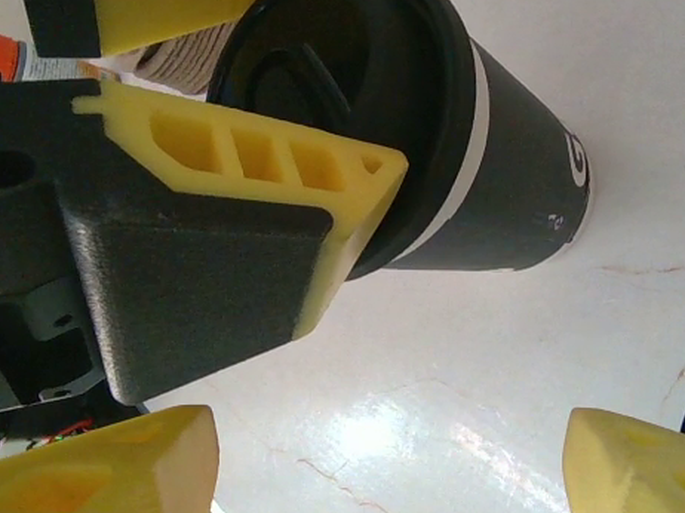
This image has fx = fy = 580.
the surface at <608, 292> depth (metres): 0.21
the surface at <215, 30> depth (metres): 0.33
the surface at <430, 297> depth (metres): 0.27
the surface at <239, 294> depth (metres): 0.09
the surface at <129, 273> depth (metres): 0.08
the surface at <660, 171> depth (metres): 0.20
